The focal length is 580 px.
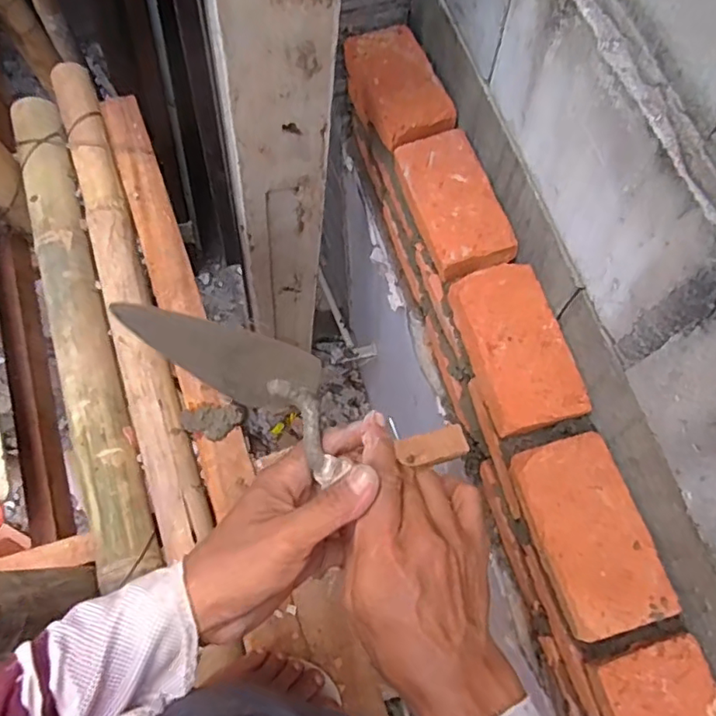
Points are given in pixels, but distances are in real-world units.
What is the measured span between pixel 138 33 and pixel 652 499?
1.37m

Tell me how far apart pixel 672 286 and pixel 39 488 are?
780 millimetres

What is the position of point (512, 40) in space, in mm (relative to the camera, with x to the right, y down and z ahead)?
(171, -353, 639)

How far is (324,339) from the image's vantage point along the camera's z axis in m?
2.25

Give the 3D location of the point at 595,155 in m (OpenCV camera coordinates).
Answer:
(0.221, -0.188, 0.535)

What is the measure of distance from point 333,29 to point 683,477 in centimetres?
57.8

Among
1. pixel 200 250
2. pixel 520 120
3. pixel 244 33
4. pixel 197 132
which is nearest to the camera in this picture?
pixel 244 33

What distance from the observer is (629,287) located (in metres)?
0.54

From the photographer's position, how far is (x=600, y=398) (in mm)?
662

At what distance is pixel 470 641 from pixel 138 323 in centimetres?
24.6

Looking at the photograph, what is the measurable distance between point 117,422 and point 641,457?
591 mm

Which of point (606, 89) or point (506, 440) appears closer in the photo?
point (606, 89)

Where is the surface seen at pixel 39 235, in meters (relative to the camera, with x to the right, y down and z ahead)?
(-0.431, -0.165, 0.777)

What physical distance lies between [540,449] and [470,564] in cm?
36.2

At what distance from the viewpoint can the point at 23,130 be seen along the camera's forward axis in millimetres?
834

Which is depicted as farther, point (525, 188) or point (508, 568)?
point (508, 568)

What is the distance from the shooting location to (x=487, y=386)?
69.2 centimetres

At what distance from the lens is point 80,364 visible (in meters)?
0.69

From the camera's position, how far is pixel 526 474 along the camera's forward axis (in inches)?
25.23

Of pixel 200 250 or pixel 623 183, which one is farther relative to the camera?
pixel 200 250

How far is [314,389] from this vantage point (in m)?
0.36

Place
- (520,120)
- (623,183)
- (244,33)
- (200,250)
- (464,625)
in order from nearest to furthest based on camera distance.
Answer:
(464,625), (623,183), (244,33), (520,120), (200,250)

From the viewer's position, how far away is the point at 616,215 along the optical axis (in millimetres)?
528
